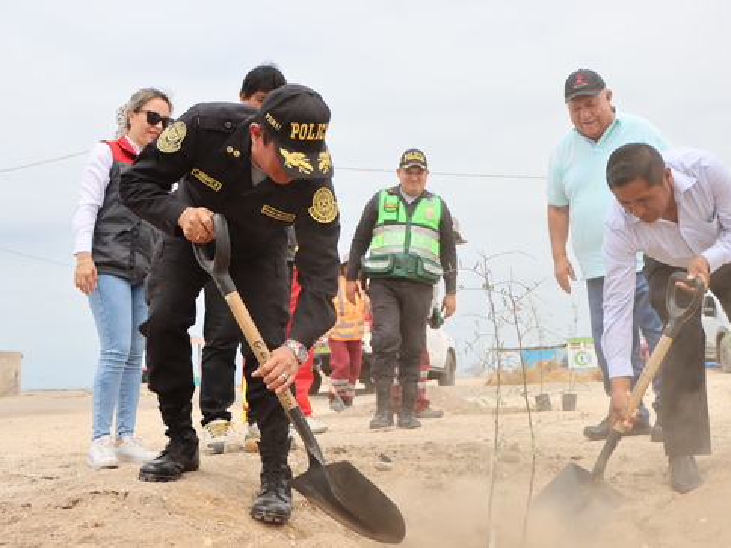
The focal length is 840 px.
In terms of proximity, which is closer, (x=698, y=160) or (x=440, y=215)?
(x=698, y=160)

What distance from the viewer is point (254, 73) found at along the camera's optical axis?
16.2 ft

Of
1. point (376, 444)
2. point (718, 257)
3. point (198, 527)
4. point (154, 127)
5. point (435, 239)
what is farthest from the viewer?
point (435, 239)

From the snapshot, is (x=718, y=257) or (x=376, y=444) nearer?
(x=718, y=257)

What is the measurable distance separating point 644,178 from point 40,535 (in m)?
2.77

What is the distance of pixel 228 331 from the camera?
4.81 metres

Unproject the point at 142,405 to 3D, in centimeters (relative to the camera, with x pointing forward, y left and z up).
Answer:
(1526, 398, -235)

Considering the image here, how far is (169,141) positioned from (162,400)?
1.18m

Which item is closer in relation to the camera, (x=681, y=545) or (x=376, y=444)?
(x=681, y=545)

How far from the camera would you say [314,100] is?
3.19 metres

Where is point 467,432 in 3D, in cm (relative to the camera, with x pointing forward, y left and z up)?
(653, -80, -124)

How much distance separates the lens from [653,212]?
12.3 ft

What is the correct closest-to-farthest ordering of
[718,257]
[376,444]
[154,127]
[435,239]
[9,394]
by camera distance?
[718,257] → [154,127] → [376,444] → [435,239] → [9,394]

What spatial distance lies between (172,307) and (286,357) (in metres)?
0.70

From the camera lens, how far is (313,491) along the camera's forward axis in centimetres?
340

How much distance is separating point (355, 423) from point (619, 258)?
471 cm

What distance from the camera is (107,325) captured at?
4.45m

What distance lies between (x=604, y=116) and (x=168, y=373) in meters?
3.40

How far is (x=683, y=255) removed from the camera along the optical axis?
4076mm

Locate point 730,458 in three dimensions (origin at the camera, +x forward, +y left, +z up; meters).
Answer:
(4.43, -1.96, -0.99)

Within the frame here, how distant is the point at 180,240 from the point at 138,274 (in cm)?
92

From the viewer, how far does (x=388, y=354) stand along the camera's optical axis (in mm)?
7250

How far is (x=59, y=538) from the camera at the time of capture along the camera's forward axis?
3.00m
